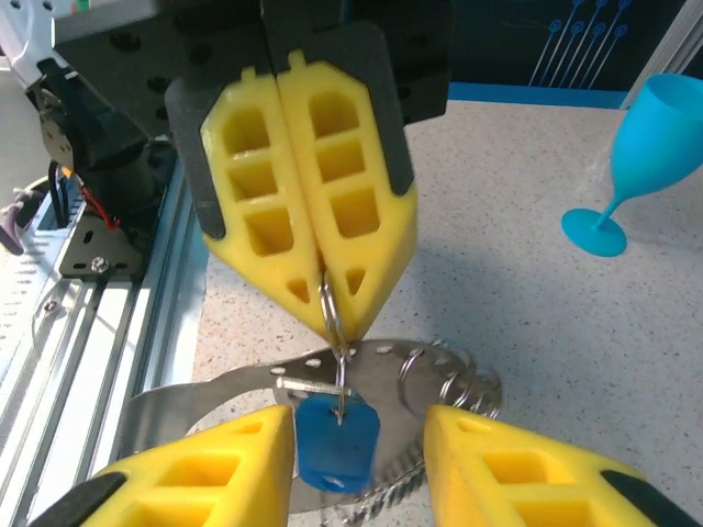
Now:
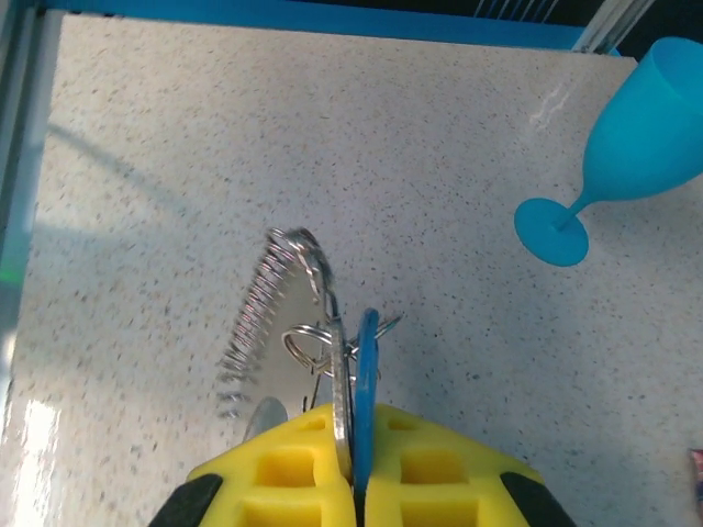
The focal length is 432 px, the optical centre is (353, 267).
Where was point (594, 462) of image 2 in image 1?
[630, 394]
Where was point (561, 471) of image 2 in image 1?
[600, 396]
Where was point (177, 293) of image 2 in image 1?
hidden
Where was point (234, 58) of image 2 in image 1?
hidden
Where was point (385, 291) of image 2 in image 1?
[454, 261]
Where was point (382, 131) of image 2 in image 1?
[453, 160]
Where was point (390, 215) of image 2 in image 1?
[459, 213]
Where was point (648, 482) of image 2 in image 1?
[682, 415]
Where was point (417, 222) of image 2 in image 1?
[480, 219]
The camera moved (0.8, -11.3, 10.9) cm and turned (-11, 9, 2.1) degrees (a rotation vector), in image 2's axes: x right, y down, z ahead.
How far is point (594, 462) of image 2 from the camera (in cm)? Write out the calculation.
Same point in image 1: (630, 394)
Lens distortion: small
Corrected for the turn = (630, 394) rotated by (11, -9, -2.1) degrees = (538, 293)
Disparity in y = 293 - 462 = -169 px
Pixels from centre = 293 - 267 = 26 px
Depth = (focal length * move down - pixels from centre * move ahead) / disparity = (432 * (-11.3) - 26 * 10.9) / (-169) = (-4881.6 - 283.4) / (-169) = -5165 / (-169) = 30.6 cm
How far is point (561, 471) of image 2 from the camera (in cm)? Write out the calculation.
Same point in image 1: (600, 396)
Lens distortion: small
Corrected for the turn = (600, 396) rotated by (11, -9, -2.1) degrees = (513, 297)
Disparity in y = 297 - 471 = -174 px
Pixels from centre = 297 - 267 = 30 px
Depth = (focal length * move down - pixels from centre * move ahead) / disparity = (432 * (-11.3) - 30 * 10.9) / (-174) = (-4881.6 - 327) / (-174) = -5208.6 / (-174) = 29.9 cm
